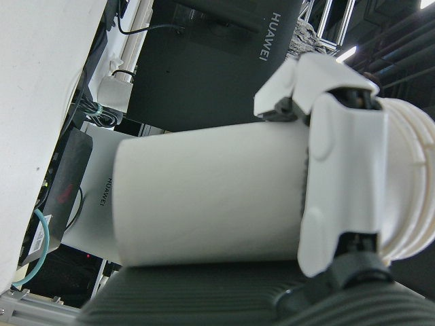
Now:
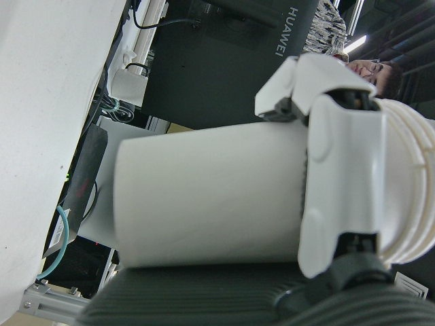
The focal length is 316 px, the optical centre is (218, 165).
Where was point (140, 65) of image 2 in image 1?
[127, 72]
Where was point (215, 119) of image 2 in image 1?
[200, 123]
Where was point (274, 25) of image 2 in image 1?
[257, 30]
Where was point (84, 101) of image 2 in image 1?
[62, 103]
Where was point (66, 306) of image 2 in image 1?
[42, 313]
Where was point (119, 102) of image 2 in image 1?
[104, 107]
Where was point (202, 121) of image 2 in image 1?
[187, 125]
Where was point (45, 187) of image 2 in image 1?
[19, 189]
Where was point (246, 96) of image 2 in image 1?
[231, 100]
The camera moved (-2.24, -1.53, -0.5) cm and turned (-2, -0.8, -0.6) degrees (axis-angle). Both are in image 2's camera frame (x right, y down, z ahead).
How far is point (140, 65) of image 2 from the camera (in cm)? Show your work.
In image 1: (127, 72)
Lens distortion: small
With the camera's turn undone = (127, 72) rotated by (2, 0.8, 0.6) degrees = (132, 59)
Disparity in x = 132 - 140 = -8 px, too small to triangulate
Estimated depth: about 85.0 cm
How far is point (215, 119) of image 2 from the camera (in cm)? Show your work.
In image 1: (200, 123)
Lens distortion: small
With the camera's turn undone = (200, 123) rotated by (2, 0.8, 0.6) degrees = (205, 112)
Disparity in x = 205 - 215 = -10 px
Pixels from centre = 205 - 218 = -13 px
Depth = (focal length * move right - pixels from centre * move ahead) / disparity = (316 * (-2.24) - (-13) * (-0.5)) / (-10) = (-707.84 - 6.5) / (-10) = -714.34 / (-10) = 71.4 cm
